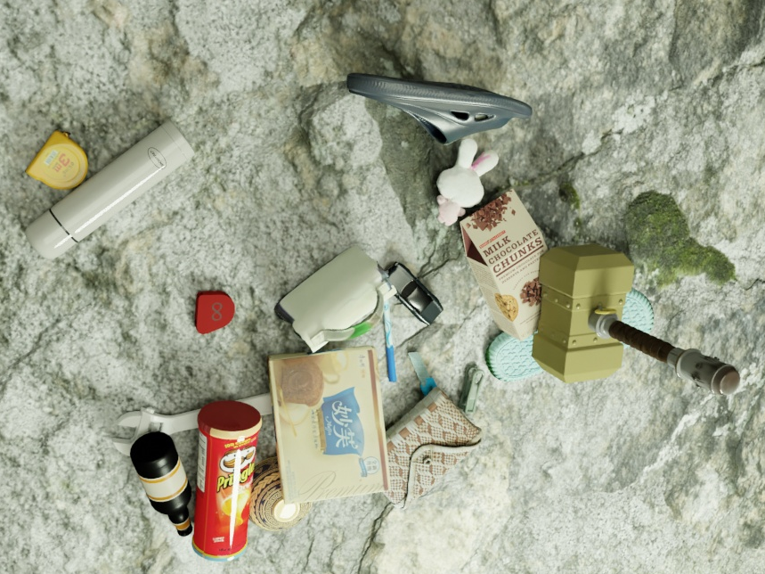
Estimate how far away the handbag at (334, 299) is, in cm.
109.1
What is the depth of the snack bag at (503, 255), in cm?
122.3
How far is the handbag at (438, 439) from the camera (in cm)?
127.2
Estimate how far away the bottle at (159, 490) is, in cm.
113.6
